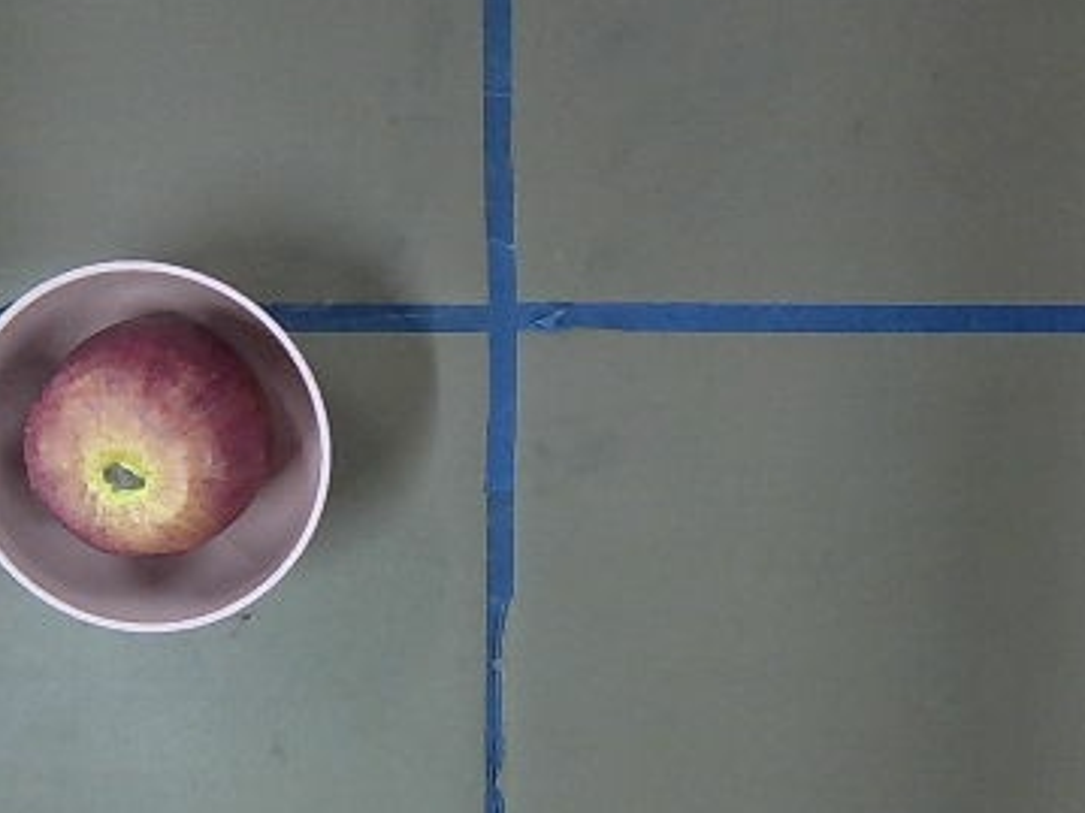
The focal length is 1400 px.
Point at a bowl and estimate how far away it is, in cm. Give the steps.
Location: (128, 593)
Edge pixels: (140, 261), (140, 630)
Span in the image = 630 - 261 = 369 px
Real span ≈ 12.3 cm
Depth = focal length * real span / span in the image = 1400 * 12.3 / 369 = 46.7 cm
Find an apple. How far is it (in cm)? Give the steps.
Location: (146, 430)
Edge pixels: (64, 523), (235, 352)
Span in the image = sqrt((235 - 64)^2 + (523 - 352)^2) = 242 px
Real span ≈ 7.7 cm
Depth = focal length * real span / span in the image = 1400 * 7.7 / 242 = 44.5 cm
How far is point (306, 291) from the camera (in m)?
0.50
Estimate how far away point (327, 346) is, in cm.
50.0
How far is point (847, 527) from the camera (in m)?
0.51
